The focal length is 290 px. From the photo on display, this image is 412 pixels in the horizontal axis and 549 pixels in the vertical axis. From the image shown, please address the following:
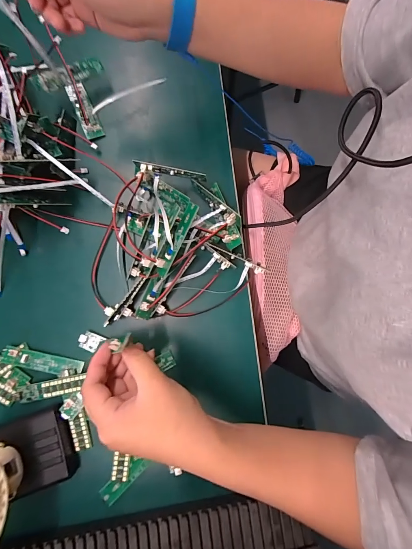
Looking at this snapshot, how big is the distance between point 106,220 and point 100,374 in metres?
0.191

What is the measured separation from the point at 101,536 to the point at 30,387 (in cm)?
15.5

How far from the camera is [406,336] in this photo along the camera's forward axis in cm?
19.0

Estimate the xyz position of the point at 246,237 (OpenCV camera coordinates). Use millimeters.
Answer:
(57, -54, 386)

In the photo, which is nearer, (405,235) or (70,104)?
(405,235)

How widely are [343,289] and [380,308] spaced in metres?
0.038

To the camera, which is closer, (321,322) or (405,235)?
(405,235)

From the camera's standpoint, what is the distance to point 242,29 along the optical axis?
257mm

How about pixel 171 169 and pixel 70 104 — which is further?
pixel 70 104

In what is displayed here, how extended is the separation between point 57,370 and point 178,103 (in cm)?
35.4

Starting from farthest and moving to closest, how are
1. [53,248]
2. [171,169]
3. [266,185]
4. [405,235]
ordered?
1. [266,185]
2. [53,248]
3. [171,169]
4. [405,235]

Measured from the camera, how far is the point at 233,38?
260 mm

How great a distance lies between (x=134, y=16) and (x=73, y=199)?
0.673 feet

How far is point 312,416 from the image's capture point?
1.064 metres

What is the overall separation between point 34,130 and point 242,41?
0.778 feet

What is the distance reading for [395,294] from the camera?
203 millimetres

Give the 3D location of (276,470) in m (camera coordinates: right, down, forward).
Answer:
(0.059, 0.157, 0.251)

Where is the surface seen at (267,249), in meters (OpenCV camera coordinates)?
(0.087, -0.038, 0.392)

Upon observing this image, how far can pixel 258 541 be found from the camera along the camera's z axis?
0.303 m

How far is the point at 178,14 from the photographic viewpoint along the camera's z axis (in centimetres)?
23.9

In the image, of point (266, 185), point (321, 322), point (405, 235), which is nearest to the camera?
point (405, 235)

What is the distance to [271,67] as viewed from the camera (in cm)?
28.5

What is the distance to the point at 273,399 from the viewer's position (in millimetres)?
1109
